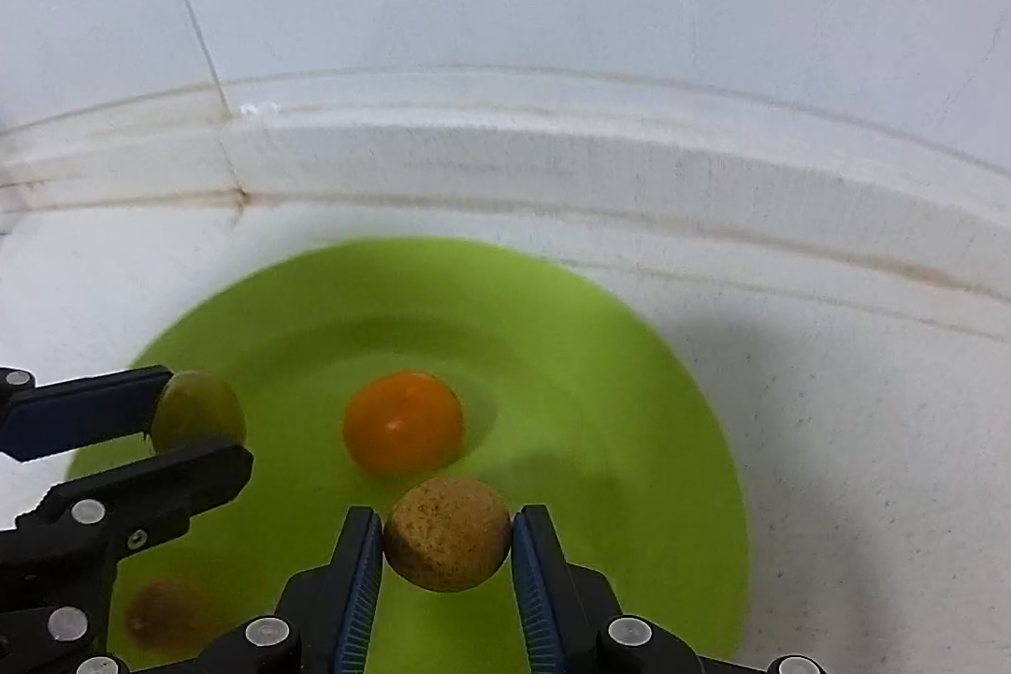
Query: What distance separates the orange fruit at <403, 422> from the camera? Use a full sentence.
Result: In this image, the depth of the orange fruit at <403, 422> is roughly 0.156 metres.
